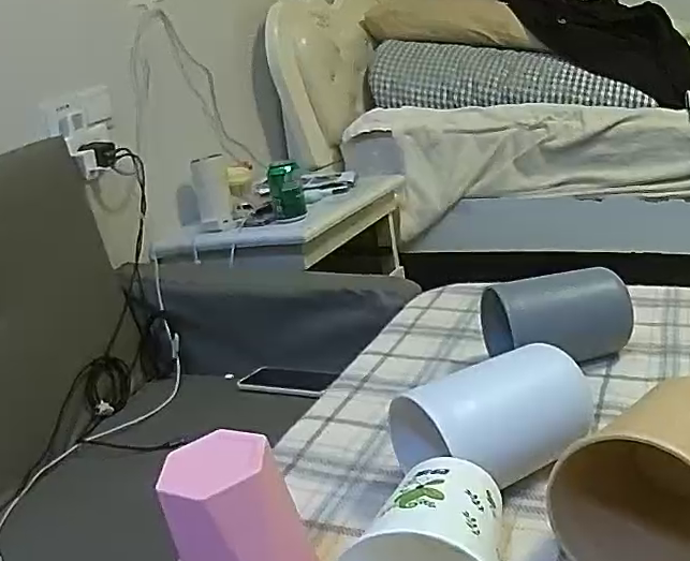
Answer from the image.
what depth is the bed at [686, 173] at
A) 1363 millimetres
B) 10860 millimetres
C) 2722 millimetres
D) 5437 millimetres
A
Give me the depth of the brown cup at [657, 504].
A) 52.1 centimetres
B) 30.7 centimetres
B
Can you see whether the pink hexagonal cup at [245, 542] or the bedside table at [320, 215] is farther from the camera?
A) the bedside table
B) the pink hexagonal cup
A
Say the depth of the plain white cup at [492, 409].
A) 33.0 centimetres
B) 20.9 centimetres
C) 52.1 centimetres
A
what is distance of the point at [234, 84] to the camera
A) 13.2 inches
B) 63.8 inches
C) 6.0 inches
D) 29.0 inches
B
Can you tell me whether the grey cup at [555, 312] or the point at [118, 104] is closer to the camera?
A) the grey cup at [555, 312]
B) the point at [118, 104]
A
